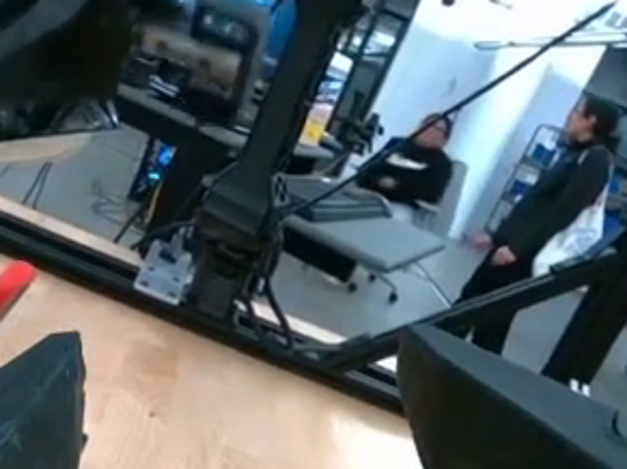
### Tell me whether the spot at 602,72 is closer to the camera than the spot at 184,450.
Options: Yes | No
No

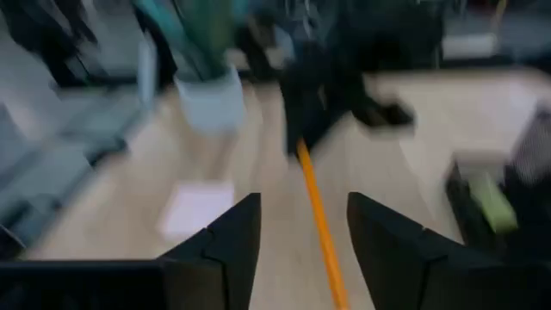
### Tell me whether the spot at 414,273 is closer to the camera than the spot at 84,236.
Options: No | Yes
Yes

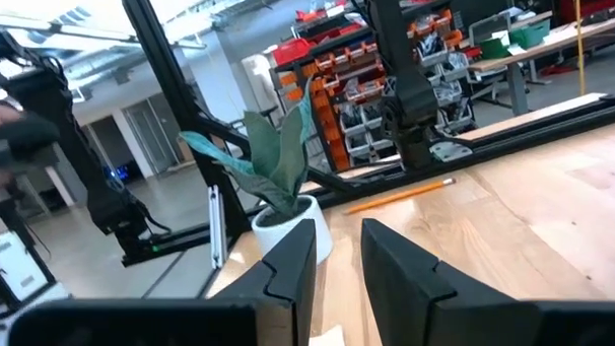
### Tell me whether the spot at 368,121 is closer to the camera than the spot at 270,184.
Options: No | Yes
No

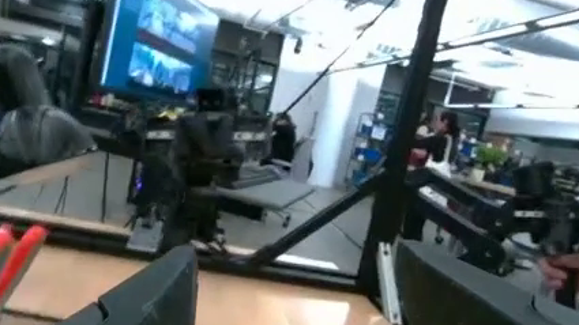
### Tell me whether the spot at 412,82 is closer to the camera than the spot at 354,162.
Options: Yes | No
Yes

